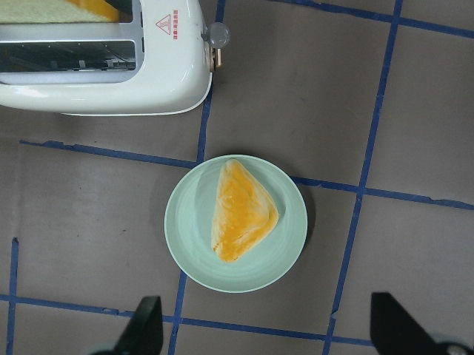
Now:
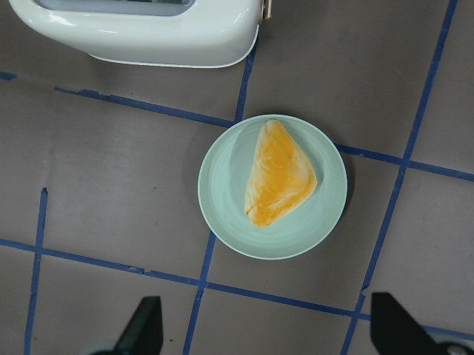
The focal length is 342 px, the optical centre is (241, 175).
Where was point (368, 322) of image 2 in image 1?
[341, 344]
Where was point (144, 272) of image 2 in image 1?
[118, 313]
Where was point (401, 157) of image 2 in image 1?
[357, 185]
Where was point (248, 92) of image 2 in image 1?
[207, 133]
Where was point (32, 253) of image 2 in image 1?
[7, 302]
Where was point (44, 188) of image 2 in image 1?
[15, 238]
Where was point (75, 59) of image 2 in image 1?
[38, 113]
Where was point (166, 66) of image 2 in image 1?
[127, 115]
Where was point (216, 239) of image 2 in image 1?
[187, 276]
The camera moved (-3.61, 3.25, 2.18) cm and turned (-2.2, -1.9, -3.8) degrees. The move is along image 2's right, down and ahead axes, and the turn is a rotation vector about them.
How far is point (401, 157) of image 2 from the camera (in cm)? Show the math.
In image 1: (357, 185)
Lens distortion: small
Corrected for the turn = (357, 185) rotated by (2.2, 1.9, 3.8) degrees = (369, 180)
Disparity in x = 369 − 401 = -32 px
Pixels from centre = 369 − 241 = 128 px
Depth = (focal length × move right − pixels from centre × move ahead) ÷ disparity = (342 × (-3.61) − 128 × 2.18) ÷ (-32) = (-1234.62 − 279.04) ÷ (-32) = -1513.66 ÷ (-32) = 47.3 cm
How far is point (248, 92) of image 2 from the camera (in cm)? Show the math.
In image 1: (207, 133)
Lens distortion: small
Corrected for the turn = (207, 133) rotated by (2.2, 1.9, 3.8) degrees = (222, 118)
Disparity in x = 222 − 248 = -26 px
Pixels from centre = 222 − 241 = -19 px
Depth = (focal length × move right − pixels from centre × move ahead) ÷ disparity = (342 × (-3.61) − (-19) × 2.18) ÷ (-26) = (-1234.62 − (-41.42)) ÷ (-26) = -1193.2 ÷ (-26) = 45.9 cm
